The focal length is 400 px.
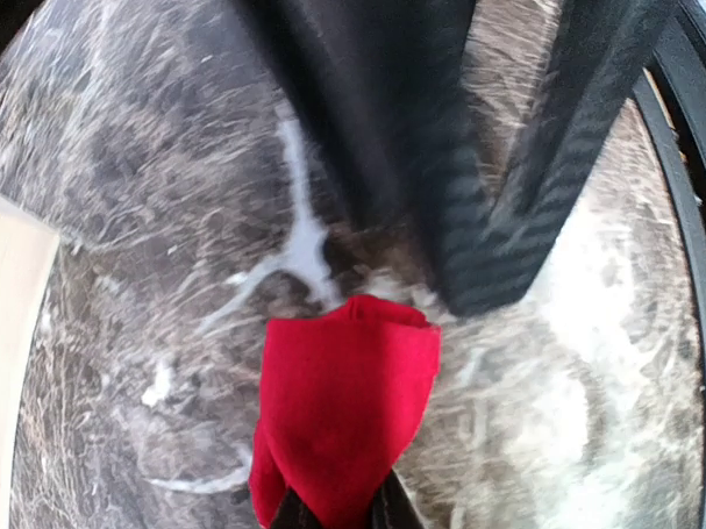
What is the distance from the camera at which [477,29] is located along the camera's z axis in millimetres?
117

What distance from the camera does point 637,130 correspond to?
9.7cm

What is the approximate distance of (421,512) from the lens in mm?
94

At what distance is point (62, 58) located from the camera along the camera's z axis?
0.627 ft

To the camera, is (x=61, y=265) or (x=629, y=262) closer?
(x=629, y=262)

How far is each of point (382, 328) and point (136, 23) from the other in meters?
0.214

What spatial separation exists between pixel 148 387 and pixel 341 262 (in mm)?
82

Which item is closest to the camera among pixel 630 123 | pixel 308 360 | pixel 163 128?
pixel 308 360

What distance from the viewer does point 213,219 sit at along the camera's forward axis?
0.128m

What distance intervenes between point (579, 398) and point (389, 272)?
0.206 feet

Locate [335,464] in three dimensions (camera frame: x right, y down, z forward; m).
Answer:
(-0.003, 0.039, 0.072)

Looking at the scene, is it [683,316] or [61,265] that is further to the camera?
[61,265]

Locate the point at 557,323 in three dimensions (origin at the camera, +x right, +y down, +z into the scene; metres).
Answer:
(0.054, 0.015, 0.095)

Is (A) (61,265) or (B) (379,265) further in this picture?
(A) (61,265)

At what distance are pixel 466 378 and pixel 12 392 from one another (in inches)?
7.93

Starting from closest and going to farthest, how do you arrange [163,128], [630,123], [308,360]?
[308,360] → [630,123] → [163,128]

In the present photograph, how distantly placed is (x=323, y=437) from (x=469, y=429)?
4.4 centimetres

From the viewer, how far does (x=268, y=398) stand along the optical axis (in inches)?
3.07

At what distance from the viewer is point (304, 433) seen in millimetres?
73

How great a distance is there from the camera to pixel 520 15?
114 mm

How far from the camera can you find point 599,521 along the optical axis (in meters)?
0.080

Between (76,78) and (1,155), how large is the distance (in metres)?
0.086

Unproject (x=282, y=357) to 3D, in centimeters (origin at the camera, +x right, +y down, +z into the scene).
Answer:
(-1.4, 1.9, 7.7)
